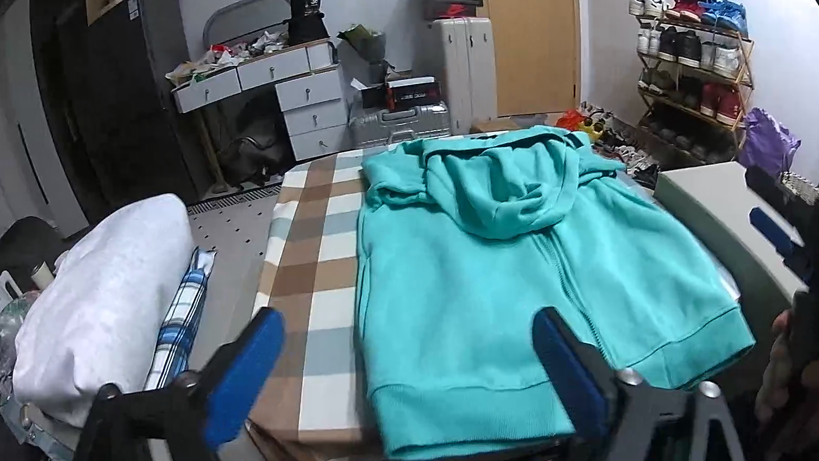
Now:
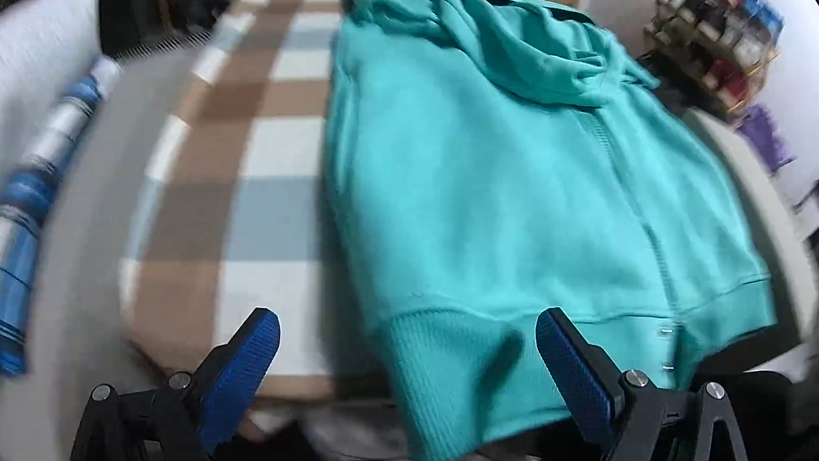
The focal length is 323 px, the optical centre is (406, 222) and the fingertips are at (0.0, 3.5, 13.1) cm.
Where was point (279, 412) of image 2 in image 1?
out of view
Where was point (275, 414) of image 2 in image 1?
out of view
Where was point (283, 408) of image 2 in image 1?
[342, 459]
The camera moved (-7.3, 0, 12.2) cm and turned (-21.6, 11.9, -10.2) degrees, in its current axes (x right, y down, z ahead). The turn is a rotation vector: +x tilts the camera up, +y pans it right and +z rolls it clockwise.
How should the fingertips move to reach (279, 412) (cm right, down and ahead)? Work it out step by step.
Same point in image 1: out of view, so can't triangulate
Depth by eye ≈ 14.4 cm
Right of the camera ≈ -6.9 cm
Down from the camera ≈ 10.4 cm
From the fingertips = (right, down, depth) − fingertips = (-6.9, 10.4, 14.4) − (0.0, 3.5, 13.1) = (-6.9, 6.9, 1.3) cm
Would closing now pinch that exact spot? no
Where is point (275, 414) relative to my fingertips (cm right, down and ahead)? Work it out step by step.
Same point in image 1: out of view, so can't triangulate
Depth by eye ≈ 14.3 cm
Right of the camera ≈ -7.2 cm
Down from the camera ≈ 10.4 cm
From the fingertips = (right, down, depth) − fingertips = (-7.2, 10.4, 14.3) − (0.0, 3.5, 13.1) = (-7.2, 6.9, 1.2) cm
Would closing now pinch that exact spot? no
